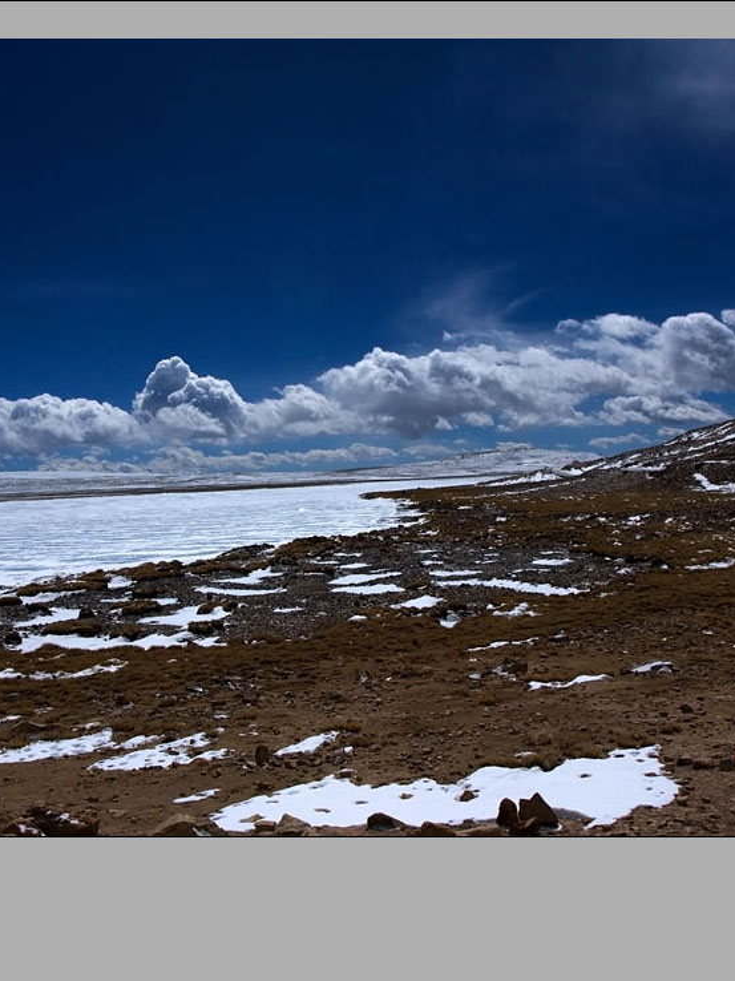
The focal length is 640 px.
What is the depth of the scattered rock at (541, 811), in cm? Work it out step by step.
Opposite edges: (518, 814), (557, 814)
Real span: about 29.7 cm
Apparent span = 557 - 518 = 39 px
Depth = focal length * real span / apparent span = 640 * 29.7 / 39 = 487.4 cm
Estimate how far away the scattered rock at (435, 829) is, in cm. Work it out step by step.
Opposite edges: (418, 831), (456, 831)
Real span: about 29.7 cm
Apparent span = 456 - 418 = 38 px
Depth = focal length * real span / apparent span = 640 * 29.7 / 38 = 500.2 cm
